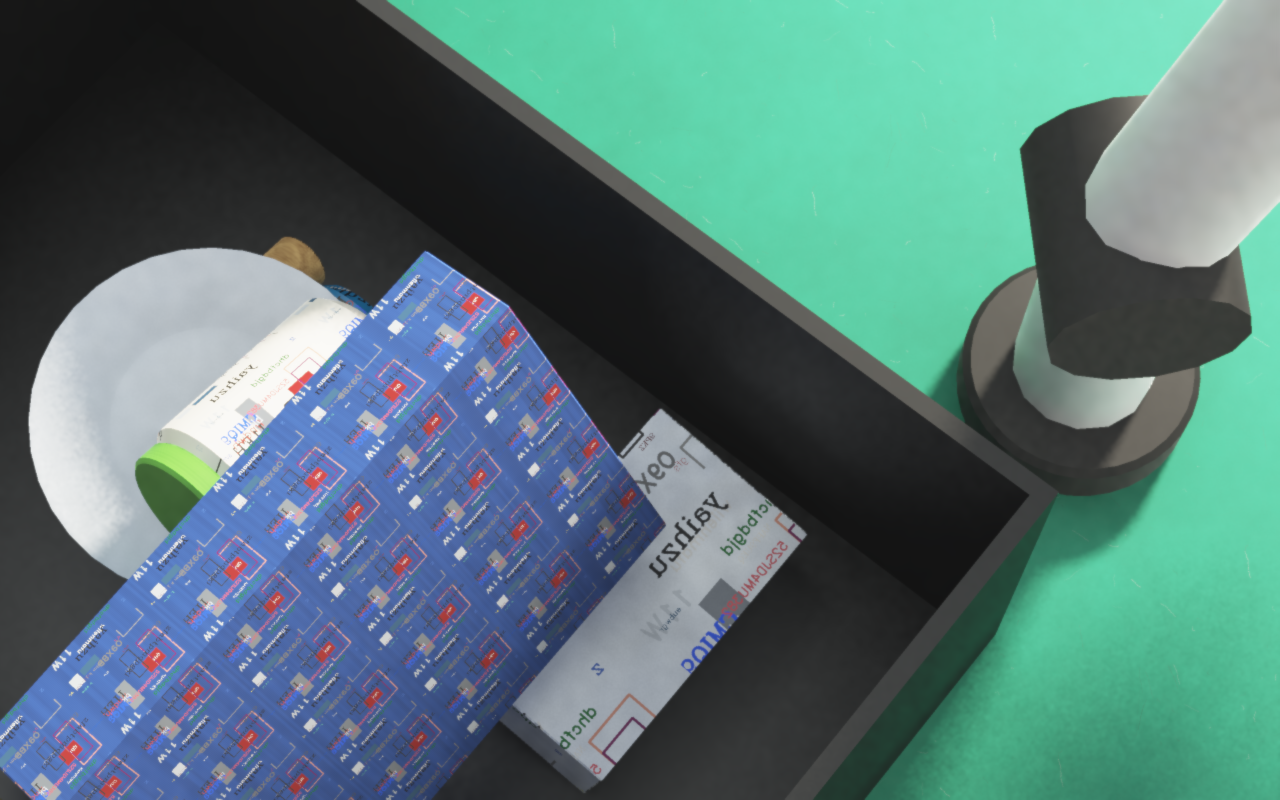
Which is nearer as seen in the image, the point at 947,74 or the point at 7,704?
the point at 7,704

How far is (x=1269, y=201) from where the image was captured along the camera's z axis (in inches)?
45.85

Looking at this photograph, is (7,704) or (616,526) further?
(7,704)

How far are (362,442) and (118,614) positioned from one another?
126 mm

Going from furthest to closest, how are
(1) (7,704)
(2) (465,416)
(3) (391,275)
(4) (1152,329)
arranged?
(3) (391,275) → (1) (7,704) → (4) (1152,329) → (2) (465,416)

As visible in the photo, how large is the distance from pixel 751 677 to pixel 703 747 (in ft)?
0.15

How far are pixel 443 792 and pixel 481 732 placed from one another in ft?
0.33

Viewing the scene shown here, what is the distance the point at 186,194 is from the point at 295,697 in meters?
0.42

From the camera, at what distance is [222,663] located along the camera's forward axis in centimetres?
111.6

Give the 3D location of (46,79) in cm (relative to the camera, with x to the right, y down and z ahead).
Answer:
(-32.7, -17.7, 146.9)

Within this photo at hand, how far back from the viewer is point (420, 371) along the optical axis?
3.730 feet

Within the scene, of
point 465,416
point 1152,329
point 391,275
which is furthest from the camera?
point 391,275

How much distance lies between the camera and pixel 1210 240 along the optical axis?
119.5 centimetres

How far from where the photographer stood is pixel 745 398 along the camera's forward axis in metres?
1.35

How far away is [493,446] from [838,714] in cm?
30.0

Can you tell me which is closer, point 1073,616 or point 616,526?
point 616,526

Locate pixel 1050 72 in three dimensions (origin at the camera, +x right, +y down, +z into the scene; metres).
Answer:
(0.235, -0.187, 1.526)

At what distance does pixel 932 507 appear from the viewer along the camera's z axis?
1.29 metres

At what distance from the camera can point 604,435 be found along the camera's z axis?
143.8 centimetres

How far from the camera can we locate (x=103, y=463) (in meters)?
1.34

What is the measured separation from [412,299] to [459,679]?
0.19m

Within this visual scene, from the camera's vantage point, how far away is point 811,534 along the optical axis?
141.8cm

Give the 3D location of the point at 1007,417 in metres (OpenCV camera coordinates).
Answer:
(0.194, 0.009, 1.409)
